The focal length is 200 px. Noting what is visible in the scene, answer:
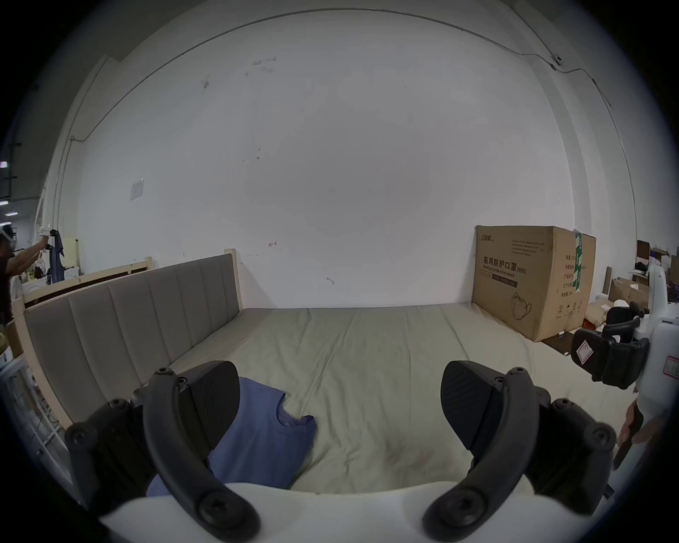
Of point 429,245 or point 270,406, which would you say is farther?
point 429,245

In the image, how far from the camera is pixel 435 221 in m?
1.082

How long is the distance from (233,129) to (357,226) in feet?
3.522

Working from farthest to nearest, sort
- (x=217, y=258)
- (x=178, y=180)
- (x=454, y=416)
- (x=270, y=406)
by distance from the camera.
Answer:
(x=178, y=180) → (x=217, y=258) → (x=270, y=406) → (x=454, y=416)

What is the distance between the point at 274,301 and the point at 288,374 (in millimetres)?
688

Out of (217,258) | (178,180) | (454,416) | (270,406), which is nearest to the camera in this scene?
(454,416)

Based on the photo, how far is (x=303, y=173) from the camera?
1058mm

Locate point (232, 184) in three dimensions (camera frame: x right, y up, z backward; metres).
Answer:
(-0.678, 0.558, -1.073)

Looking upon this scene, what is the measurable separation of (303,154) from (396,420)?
1.278 m

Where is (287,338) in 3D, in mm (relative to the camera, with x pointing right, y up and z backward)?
(-224, -282, -810)

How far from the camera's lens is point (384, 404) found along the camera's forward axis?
43.5 cm

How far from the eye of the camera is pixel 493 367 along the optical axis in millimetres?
492

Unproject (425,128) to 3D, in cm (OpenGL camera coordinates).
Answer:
(53.1, 88.7, -96.1)

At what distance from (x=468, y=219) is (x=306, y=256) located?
3.367ft

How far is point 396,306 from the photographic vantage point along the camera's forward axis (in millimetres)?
1183

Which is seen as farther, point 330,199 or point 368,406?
point 330,199

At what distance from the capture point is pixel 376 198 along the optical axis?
1073 mm

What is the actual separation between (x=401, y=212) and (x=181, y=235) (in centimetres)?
149.5

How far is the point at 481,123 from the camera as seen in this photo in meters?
0.900

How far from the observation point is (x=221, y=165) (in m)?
1.049

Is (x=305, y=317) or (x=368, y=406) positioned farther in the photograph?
(x=305, y=317)

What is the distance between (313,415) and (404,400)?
0.771 ft

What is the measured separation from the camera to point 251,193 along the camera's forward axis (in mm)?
1083
